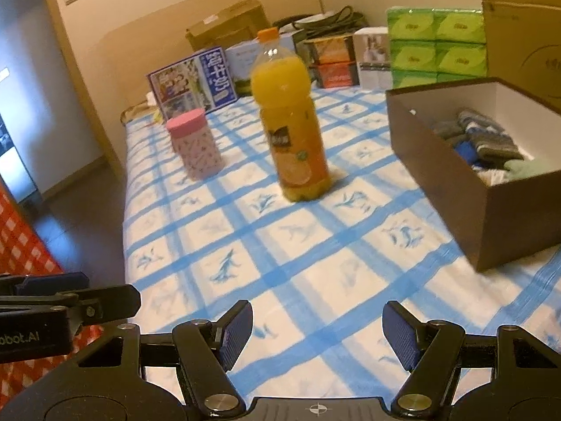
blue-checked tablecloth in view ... YES.
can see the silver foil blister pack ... NO.
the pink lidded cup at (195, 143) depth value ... 64.0 cm.
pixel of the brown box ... (529, 205)
